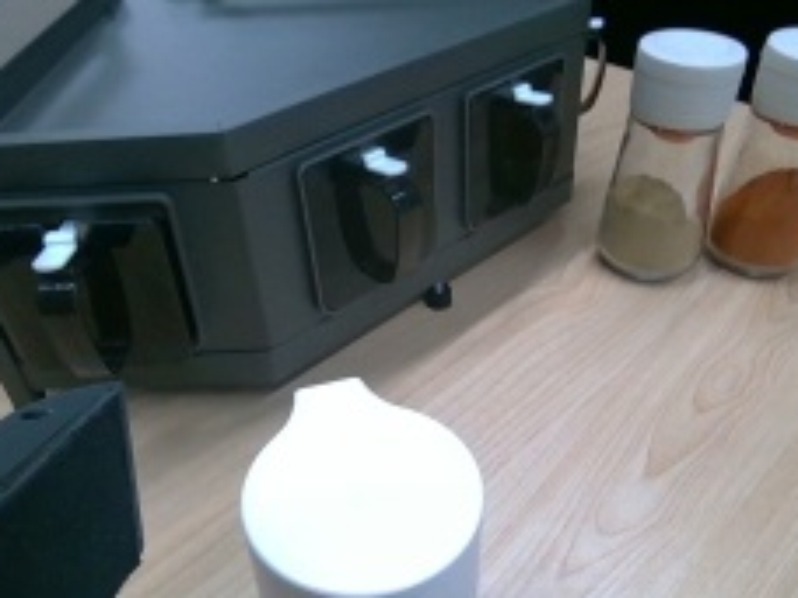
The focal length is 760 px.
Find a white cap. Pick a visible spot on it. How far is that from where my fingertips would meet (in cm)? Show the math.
Where the fingertips would meet: at (483, 412), depth ≈ 11.4 cm
White cap: at (362, 491), depth ≈ 22.9 cm
Ahead = object depth - fingertip depth = 22.9 - 11.4 = 11.5 cm
Right of the fingertips ≈ -2.7 cm
Down from the fingertips ≈ 3.1 cm
Straight-line distance = sqrt(ahead^2 + right^2 + down^2) = sqrt(11.5^2 + (-2.7)^2 + 3.1^2) = 12.2 cm
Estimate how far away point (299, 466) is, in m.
0.237
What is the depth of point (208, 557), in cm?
34.3
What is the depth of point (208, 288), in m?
0.396
